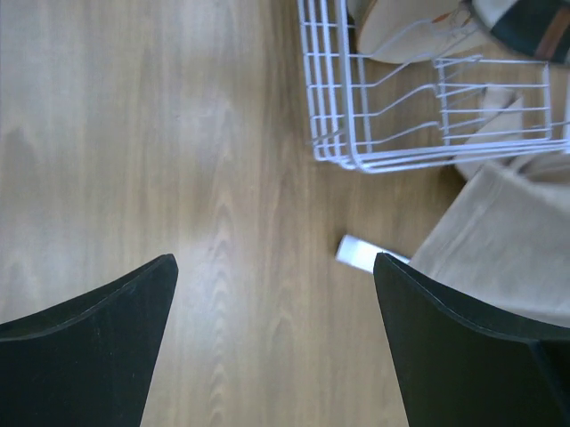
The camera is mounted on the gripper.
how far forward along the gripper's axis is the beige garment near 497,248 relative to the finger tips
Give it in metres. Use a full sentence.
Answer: In the gripper's forward direction, the gap from the tips to the beige garment near 497,248 measures 0.032 metres.
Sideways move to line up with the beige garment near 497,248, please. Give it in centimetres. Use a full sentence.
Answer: The TCP must translate sideways to align with the beige garment near 497,248, by 12.8 centimetres right.
